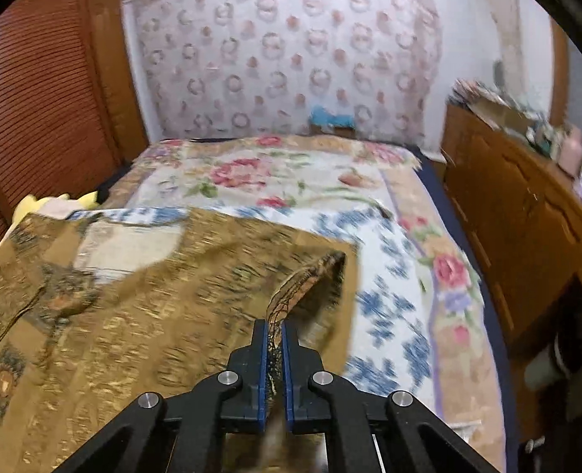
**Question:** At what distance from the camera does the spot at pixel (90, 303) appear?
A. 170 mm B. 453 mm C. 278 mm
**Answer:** A

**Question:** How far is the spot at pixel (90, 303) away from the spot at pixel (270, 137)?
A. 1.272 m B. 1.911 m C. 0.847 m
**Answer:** A

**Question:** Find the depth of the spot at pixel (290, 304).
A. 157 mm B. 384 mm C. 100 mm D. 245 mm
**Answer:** A

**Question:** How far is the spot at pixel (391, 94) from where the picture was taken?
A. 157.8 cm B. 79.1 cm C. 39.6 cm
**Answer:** A

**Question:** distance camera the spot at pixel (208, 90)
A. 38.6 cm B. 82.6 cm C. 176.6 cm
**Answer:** C

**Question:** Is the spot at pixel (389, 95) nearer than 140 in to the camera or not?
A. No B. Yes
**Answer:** B

